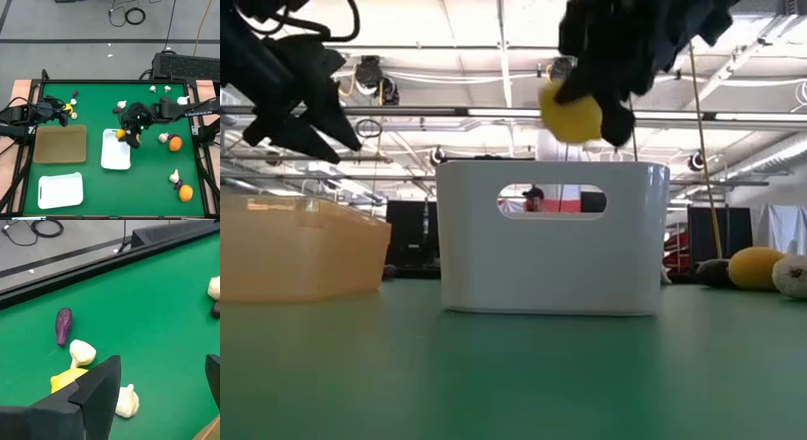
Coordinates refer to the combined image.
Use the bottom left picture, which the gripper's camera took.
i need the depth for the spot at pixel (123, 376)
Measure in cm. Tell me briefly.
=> The spot at pixel (123, 376) is at a depth of 26.8 cm.
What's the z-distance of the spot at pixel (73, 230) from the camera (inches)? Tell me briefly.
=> The spot at pixel (73, 230) has a depth from the camera of 78.4 in.
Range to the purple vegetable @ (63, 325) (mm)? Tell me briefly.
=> The purple vegetable @ (63, 325) has a depth from the camera of 293 mm.
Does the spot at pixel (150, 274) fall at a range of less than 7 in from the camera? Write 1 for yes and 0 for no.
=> 0
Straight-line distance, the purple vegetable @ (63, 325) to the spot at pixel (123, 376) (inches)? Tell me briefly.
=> Straight-line distance, the purple vegetable @ (63, 325) to the spot at pixel (123, 376): 4.3 in.
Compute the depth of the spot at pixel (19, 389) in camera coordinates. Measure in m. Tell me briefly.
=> The range from the camera to the spot at pixel (19, 389) is 0.259 m.
